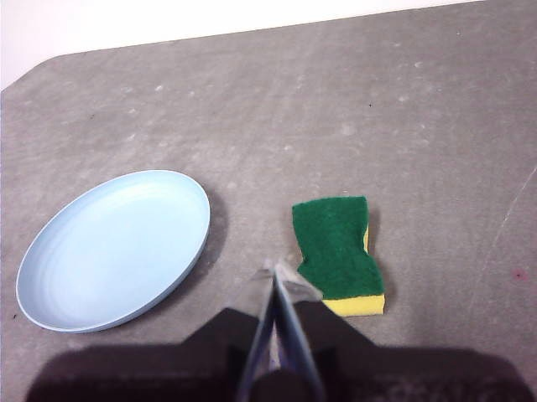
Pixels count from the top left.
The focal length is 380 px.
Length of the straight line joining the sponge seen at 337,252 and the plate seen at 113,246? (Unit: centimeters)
24.6 cm
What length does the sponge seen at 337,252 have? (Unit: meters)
0.103 m
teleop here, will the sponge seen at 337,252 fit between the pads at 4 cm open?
nope
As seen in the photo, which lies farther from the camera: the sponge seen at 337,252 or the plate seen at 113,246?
the plate
